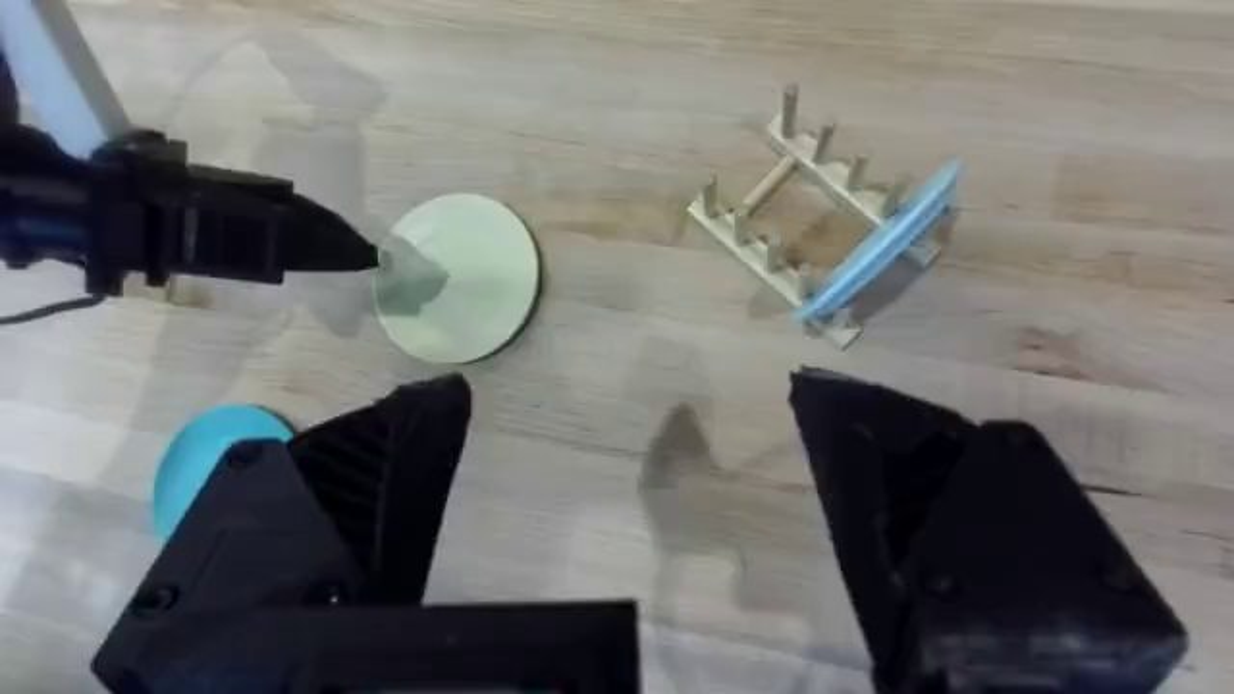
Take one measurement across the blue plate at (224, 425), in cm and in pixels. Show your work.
Actual span ≈ 10.1 cm
Edge pixels: (152, 501), (264, 409)
Span in the image = √((264 − 152)² + (501 − 409)²) = 145 px
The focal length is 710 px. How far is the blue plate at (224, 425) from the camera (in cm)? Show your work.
Distance from the camera = focal length × actual span / span in the image = 710 × 10.1 / 145 = 49.5 cm
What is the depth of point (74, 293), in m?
0.530
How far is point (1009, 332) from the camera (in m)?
0.403
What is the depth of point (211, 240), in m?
0.333
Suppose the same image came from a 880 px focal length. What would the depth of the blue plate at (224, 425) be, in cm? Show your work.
Distance from the camera = focal length × actual span / span in the image = 880 × 10.1 / 145 = 61.3 cm
